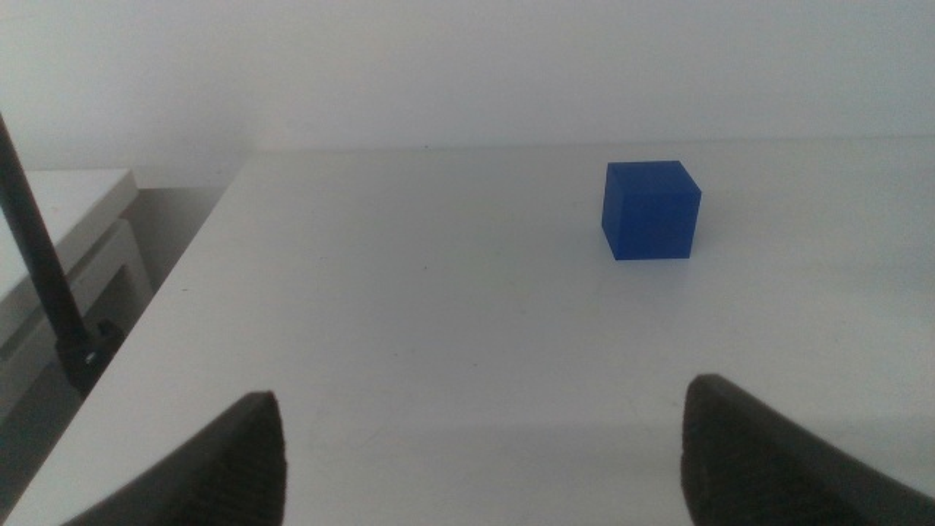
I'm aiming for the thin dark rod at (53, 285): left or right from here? left
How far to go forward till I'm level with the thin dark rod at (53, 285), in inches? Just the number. 12.3
